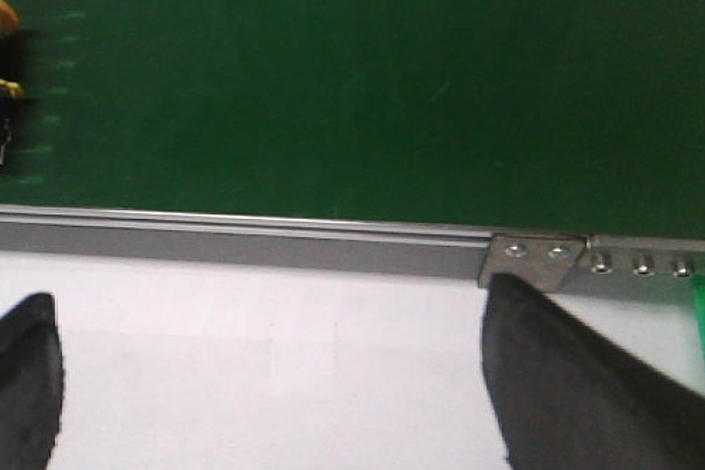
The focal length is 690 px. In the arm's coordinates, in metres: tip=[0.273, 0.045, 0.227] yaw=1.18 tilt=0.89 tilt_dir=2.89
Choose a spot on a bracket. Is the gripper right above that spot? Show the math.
Bracket: at (536, 256)
Spot straight below the gripper: (369, 462)
Gap right in the image ≈ 0.075 m
Gap up in the image ≈ 0.064 m
Image right, in the arm's axes = (cos(yaw), sin(yaw)) = (cos(1.18), sin(1.18)) = (0.381, 0.925)
Image up, in the arm's axes = (-sin(yaw), cos(yaw)) = (-0.925, 0.381)
Move = gap right * image right + gap up * image up = 0.075 * (0.381, 0.925) + 0.064 * (-0.925, 0.381) = (-0.031, 0.094) m
New position = tip + move = (0.273, 0.045) + (-0.031, 0.094) = (0.242, 0.139) m
Distance to move = sqrt((-0.031)^2 + 0.094^2) = 0.099 m
Lined up (within 0.02 m)? 0.099 >= 0.02, so no
